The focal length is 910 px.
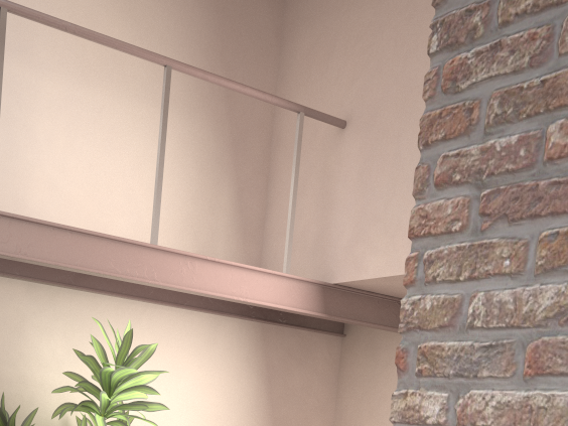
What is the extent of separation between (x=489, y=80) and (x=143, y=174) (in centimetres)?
458

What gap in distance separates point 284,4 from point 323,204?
61.0 inches

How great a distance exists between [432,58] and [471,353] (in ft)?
1.75

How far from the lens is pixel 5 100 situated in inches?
220

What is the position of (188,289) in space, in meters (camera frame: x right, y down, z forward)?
(-0.52, 0.41, 5.11)

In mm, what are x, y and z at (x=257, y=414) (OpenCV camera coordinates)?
(-183, 1314, 6108)

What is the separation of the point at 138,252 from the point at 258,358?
1.50 metres

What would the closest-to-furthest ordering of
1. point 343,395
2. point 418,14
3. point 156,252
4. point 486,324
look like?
point 486,324, point 156,252, point 418,14, point 343,395

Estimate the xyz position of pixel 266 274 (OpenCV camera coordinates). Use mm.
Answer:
(-102, 347, 5453)

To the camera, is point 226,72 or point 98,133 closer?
point 98,133

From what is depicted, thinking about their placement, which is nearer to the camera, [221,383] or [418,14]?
[418,14]

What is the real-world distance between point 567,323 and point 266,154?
5.28m

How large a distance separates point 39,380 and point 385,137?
242 cm

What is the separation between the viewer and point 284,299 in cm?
550

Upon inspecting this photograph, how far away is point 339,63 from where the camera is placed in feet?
20.1

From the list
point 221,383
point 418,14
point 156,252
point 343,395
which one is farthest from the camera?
point 343,395

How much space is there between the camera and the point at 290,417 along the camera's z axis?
626cm

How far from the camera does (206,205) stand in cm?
623

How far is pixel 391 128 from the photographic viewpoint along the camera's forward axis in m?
5.55

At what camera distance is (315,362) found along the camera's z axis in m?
6.44

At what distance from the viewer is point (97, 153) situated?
19.2ft

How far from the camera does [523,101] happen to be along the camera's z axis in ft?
4.93

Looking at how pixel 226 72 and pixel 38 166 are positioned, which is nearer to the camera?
pixel 38 166
